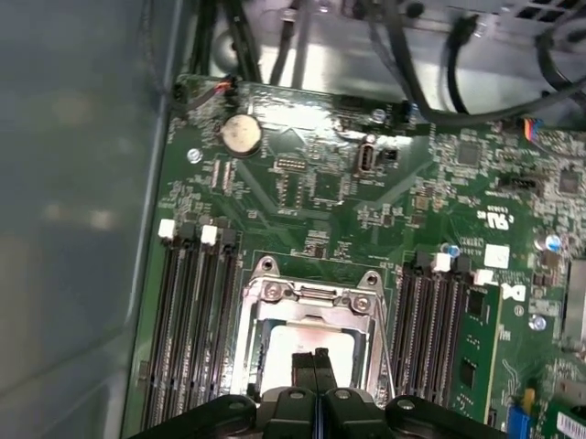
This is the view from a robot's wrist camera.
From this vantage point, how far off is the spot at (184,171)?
19.2 centimeters
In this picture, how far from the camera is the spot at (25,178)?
9.7 centimeters
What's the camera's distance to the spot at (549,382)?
19.4 centimeters
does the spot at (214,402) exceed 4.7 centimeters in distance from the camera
Yep
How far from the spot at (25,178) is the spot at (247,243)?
10.9 centimeters
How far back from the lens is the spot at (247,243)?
19.2 centimeters
